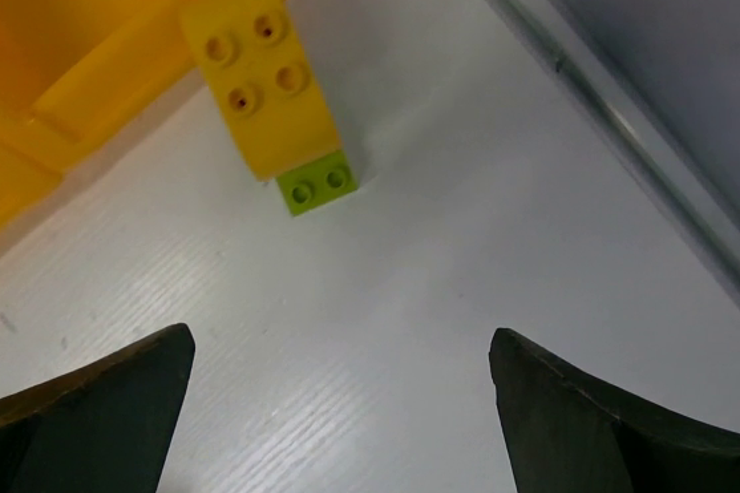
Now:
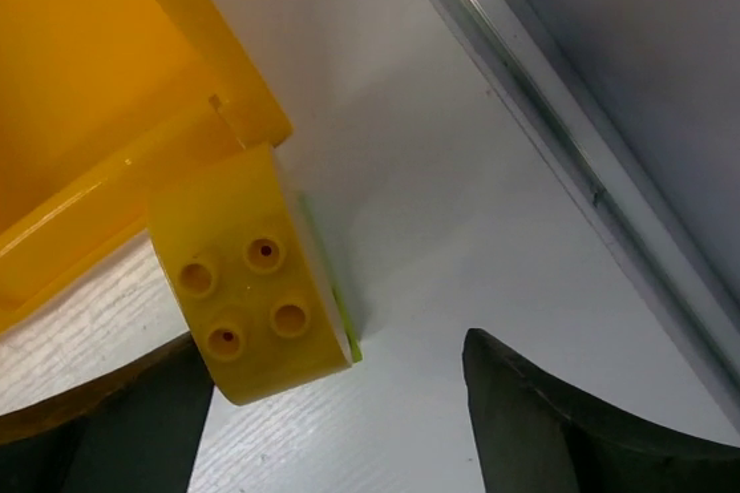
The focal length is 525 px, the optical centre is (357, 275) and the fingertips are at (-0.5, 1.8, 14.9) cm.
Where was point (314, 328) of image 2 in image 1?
[306, 88]
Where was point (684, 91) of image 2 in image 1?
out of view
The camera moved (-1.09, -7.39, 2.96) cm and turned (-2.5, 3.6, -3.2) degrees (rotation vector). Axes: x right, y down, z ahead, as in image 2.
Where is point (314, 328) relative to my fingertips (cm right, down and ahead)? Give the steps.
Same point in image 1: (306, 88)
Lens distortion: small
Corrected for the turn = (306, 88) rotated by (2.5, -3.6, 3.2) degrees = (283, 57)
Parallax in y = 57 - 328 = -271 px
Pixels from centre = 57 - 275 = -218 px
Depth = (focal length × move down - pixels from centre × move ahead) / parallax = (525 × (-7.39) - (-218) × 2.96) / (-271) = (-3879.75 - (-645.28)) / (-271) = -3234.47 / (-271) = 11.9 cm
Right of the camera = (x - centre x) × depth / focal length = (314 - 357) × 11.9 / 525 = -1.0 cm
Down from the camera = (y - centre y) × depth / focal length = (328 - 275) × 11.9 / 525 = 1.2 cm
Offset = (right, down, depth) - fingertips = (-1.0, 1.2, 11.9) - (-0.5, 1.8, 14.9) = (-0.5, -0.6, -3.0) cm
Between the fingers? no
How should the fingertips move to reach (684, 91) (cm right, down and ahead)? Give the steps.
Same point in image 1: out of view, so can't triangulate
Depth by eye ≈ 15.7 cm
Right of the camera ≈ 9.9 cm
Down from the camera ≈ -5.6 cm
Offset = (right, down, depth) - fingertips = (9.9, -5.6, 15.7) - (-0.5, 1.8, 14.9) = (10.4, -7.4, 0.8) cm
Between the fingers? no
